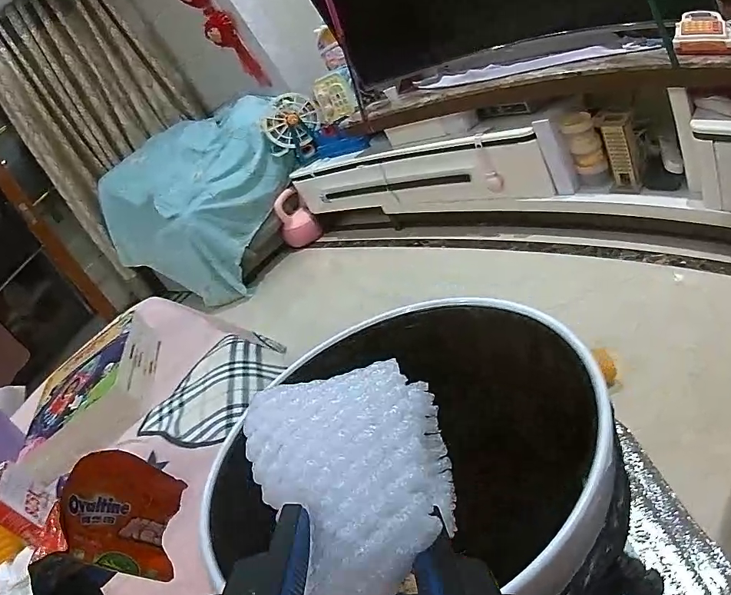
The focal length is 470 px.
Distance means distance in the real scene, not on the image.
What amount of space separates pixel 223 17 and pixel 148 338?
1.936 meters

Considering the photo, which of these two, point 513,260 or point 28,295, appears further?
point 28,295

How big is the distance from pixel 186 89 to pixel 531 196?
91.83 inches

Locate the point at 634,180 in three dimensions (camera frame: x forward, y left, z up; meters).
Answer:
(1.041, -0.671, 0.329)

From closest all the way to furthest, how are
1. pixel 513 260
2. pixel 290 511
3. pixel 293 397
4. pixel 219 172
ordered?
pixel 290 511 < pixel 293 397 < pixel 513 260 < pixel 219 172

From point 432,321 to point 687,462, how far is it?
57.9 cm

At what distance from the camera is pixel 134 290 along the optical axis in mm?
2615

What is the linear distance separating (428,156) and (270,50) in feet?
3.477

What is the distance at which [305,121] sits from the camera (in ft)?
6.231

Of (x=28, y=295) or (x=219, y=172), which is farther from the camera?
(x=28, y=295)

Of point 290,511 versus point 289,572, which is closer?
point 289,572

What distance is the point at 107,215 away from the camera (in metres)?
2.281

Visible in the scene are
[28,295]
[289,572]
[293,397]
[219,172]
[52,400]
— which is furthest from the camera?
[28,295]

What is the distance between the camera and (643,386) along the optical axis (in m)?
0.730

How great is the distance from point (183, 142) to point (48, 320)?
2230 mm

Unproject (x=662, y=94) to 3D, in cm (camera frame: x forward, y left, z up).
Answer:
(95.2, -73.5, 55.7)

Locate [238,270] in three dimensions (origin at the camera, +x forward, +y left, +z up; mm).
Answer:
(1938, 527, 122)

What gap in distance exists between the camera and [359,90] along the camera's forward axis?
158.3 cm

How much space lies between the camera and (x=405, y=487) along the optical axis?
95mm

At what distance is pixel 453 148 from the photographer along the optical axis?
4.313ft

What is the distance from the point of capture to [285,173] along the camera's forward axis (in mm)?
1991

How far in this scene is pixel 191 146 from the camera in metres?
2.115

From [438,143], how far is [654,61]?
0.686 meters
